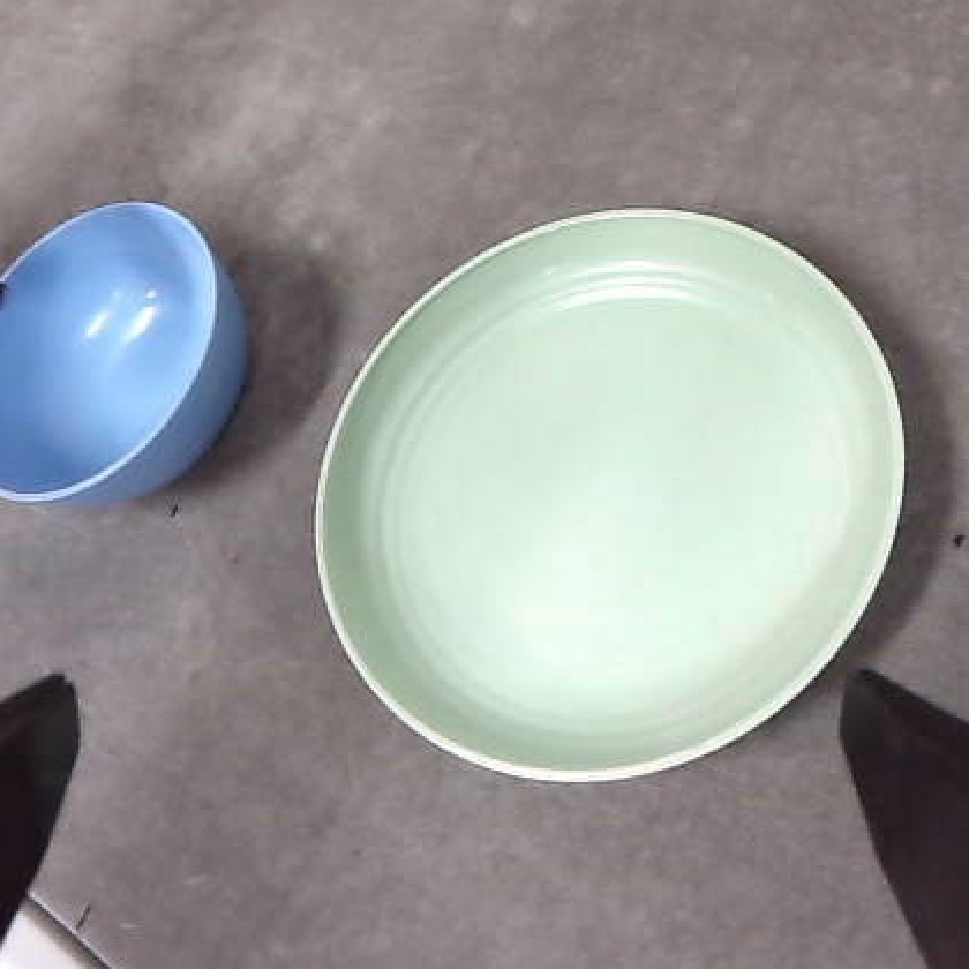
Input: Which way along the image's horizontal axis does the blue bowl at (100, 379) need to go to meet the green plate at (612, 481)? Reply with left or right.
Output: Right.
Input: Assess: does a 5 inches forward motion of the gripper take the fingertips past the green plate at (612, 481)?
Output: No.
